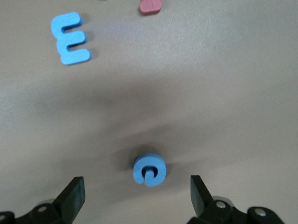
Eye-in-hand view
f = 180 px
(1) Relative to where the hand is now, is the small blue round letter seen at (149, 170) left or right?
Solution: right
